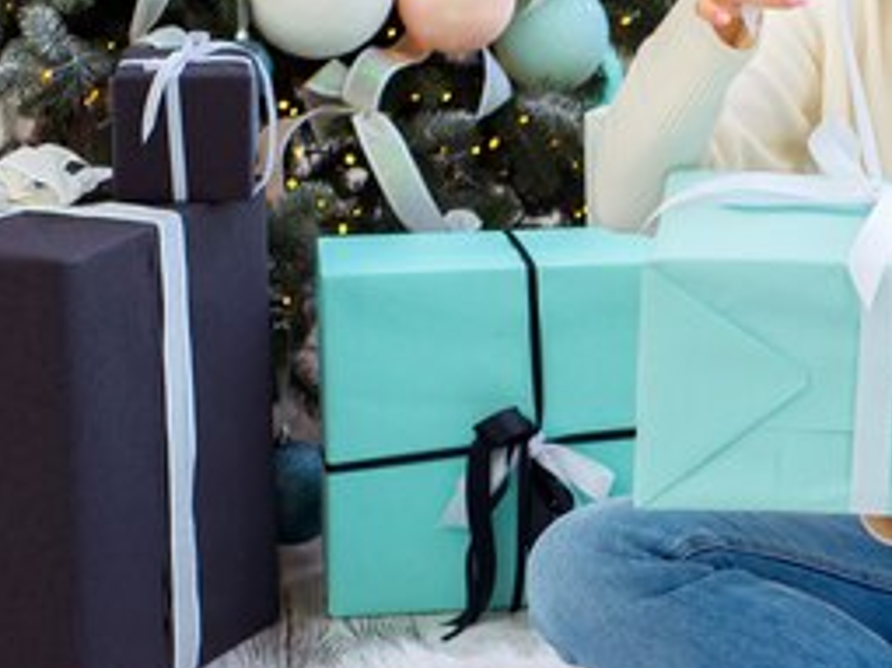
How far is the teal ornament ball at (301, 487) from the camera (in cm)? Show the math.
Edges: (299, 441), (299, 545)
Real span ~ 10.5 cm
Span in the image = 545 - 441 = 104 px
Focal length ~ 3540 px
Distance = focal length * real span / span in the image = 3540 * 10.5 / 104 = 357.4 cm
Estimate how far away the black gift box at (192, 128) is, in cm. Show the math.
Edges: (171, 29), (171, 205)
Real span ~ 16.0 cm
Span in the image = 205 - 29 = 176 px
Distance = focal length * real span / span in the image = 3540 * 16.0 / 176 = 321.8 cm
